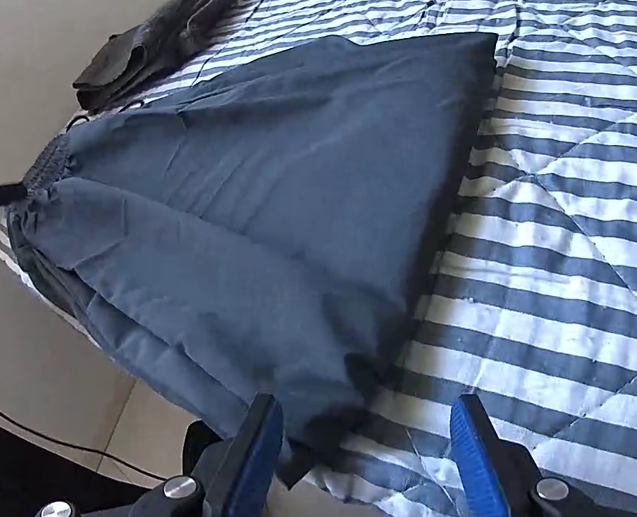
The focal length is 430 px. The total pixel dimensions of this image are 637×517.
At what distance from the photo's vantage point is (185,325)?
200 mm

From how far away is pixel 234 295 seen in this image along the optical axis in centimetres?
19.9

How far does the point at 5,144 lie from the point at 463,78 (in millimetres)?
815

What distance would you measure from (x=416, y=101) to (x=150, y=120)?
22.0 cm

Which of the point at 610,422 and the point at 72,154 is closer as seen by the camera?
the point at 610,422

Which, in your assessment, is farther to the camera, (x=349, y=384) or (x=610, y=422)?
(x=349, y=384)

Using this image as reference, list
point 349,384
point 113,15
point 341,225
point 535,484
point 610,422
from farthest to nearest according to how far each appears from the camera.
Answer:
point 113,15
point 341,225
point 349,384
point 610,422
point 535,484

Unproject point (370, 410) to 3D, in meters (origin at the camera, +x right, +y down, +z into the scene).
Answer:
(0.020, 0.059, 0.166)

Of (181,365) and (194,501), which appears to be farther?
(181,365)

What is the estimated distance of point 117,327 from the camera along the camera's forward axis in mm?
229

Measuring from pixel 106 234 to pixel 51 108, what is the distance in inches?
25.57

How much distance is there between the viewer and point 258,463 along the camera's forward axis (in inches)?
3.50

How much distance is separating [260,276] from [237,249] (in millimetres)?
23

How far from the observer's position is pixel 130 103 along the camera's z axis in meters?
0.52

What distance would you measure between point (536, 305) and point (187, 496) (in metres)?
0.14

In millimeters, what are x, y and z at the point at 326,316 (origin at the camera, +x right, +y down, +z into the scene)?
(3, 23, 174)

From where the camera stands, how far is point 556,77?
214mm

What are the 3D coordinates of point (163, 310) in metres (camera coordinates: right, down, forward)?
(-0.077, 0.025, 0.211)

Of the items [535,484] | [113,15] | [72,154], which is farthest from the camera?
[113,15]

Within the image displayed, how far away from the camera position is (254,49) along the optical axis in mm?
417

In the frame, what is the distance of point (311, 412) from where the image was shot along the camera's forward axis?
0.16m

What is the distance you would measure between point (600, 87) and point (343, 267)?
0.17 meters

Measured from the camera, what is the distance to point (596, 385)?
12.8 centimetres
